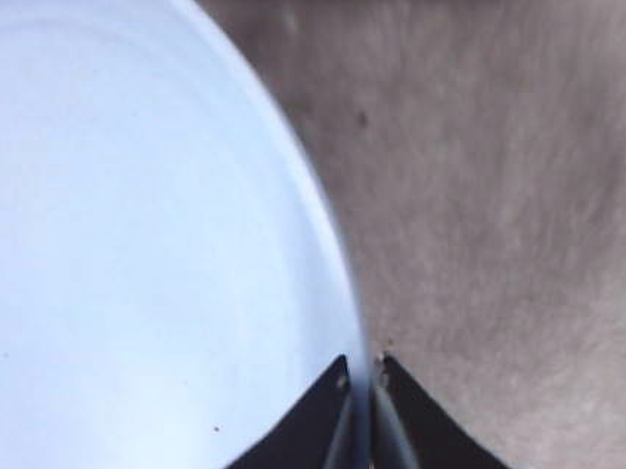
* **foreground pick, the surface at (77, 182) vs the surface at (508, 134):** The surface at (77, 182).
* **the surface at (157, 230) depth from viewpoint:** 17.0 cm.
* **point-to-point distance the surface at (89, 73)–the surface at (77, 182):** 2.8 cm.
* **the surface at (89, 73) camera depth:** 16.6 cm.
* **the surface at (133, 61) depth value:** 15.9 cm.
